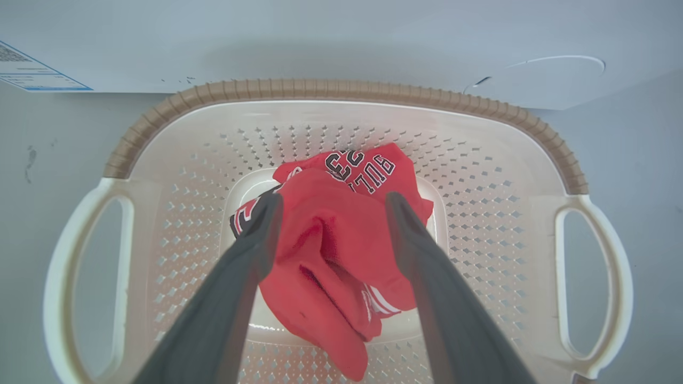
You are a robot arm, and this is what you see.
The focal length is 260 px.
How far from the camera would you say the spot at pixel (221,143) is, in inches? Approx. 8.0 in
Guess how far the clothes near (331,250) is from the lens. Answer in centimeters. Approx. 19.0 cm
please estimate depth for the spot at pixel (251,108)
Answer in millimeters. Approx. 172 mm
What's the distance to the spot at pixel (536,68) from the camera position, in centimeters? Approx. 20.4 cm
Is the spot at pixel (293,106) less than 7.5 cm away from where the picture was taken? Nope
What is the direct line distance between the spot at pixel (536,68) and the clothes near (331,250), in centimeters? Approx. 21.6 cm
